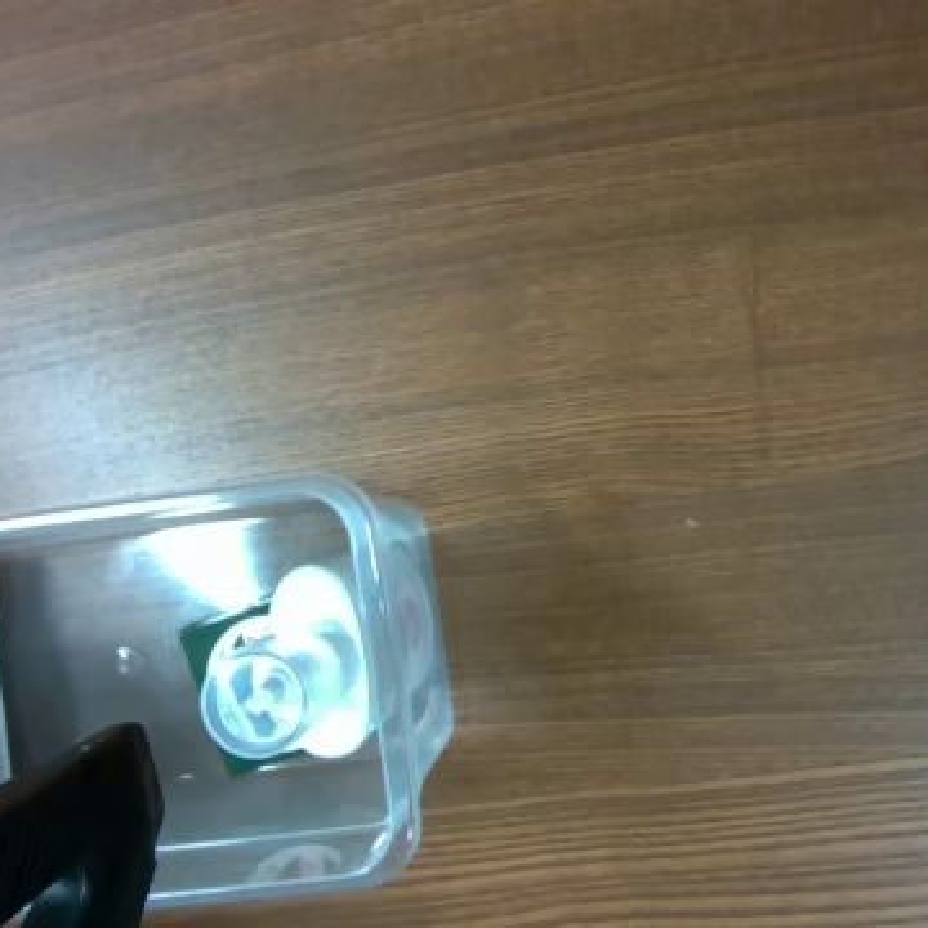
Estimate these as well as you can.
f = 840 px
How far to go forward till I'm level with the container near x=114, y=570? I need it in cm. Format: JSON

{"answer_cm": 24.8}

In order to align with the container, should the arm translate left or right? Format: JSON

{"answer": "left"}

